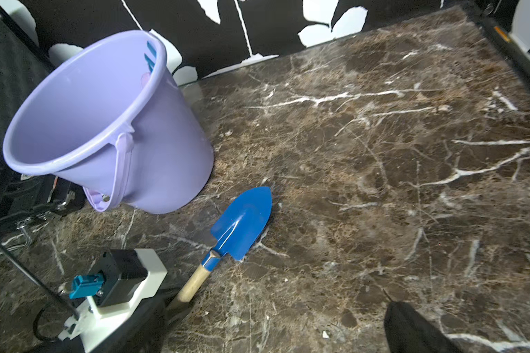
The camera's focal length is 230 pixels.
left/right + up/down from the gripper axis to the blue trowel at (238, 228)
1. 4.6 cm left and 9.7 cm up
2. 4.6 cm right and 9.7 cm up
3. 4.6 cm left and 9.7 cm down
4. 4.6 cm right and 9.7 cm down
3.
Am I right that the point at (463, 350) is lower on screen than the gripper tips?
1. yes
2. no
1.
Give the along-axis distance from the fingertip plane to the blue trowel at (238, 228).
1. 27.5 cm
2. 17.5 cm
2.
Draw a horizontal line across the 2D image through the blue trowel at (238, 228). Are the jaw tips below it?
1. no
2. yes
2.
